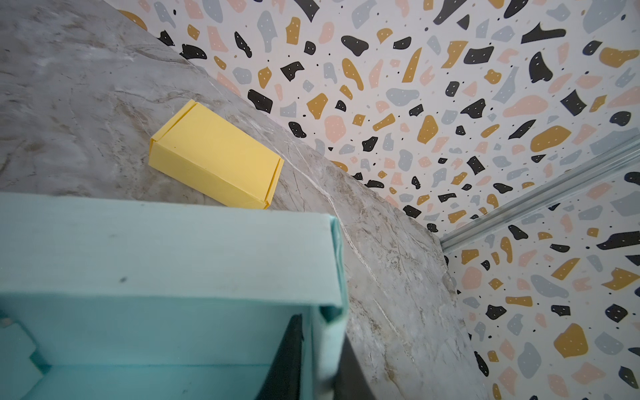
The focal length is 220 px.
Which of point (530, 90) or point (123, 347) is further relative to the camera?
point (530, 90)

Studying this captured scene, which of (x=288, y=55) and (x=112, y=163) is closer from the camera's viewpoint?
(x=112, y=163)

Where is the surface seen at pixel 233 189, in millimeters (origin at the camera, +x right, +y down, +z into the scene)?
(-106, -9, 294)

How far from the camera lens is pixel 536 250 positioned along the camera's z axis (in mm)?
540

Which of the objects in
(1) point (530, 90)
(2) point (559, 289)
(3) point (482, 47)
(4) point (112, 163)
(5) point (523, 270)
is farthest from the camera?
(5) point (523, 270)

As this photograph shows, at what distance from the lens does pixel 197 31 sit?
0.426 metres

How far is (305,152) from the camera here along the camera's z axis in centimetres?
50.3

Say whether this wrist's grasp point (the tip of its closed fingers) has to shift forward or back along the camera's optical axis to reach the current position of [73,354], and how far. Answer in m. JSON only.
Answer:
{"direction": "forward", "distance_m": 0.037}

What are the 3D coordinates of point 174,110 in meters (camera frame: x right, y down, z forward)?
(-0.218, -0.127, 0.352)

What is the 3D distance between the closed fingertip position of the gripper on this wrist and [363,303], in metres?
0.309

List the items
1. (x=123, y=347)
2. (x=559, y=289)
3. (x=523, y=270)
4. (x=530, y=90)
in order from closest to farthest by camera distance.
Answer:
(x=123, y=347), (x=530, y=90), (x=559, y=289), (x=523, y=270)

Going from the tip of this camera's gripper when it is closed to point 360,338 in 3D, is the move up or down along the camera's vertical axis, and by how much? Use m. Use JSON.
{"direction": "down", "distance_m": 0.145}

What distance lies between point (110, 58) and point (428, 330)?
0.682m

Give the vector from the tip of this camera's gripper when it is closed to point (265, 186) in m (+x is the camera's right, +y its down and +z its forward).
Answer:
(-0.069, -0.065, 0.228)

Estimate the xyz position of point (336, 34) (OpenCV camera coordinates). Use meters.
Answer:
(0.040, -0.277, 0.409)

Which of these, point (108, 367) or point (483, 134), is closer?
point (108, 367)

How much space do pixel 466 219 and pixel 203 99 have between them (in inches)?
28.84

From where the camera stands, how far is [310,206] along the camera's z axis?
41.9 cm

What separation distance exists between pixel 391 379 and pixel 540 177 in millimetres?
572

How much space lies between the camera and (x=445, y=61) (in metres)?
0.419

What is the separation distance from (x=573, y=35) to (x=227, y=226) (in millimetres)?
612

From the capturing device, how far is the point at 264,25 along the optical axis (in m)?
0.411

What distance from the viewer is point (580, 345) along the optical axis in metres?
0.426

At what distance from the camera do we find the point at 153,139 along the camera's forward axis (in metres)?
0.257

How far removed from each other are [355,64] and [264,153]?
0.817 feet

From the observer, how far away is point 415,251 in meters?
0.563

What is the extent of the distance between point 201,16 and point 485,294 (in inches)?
34.02
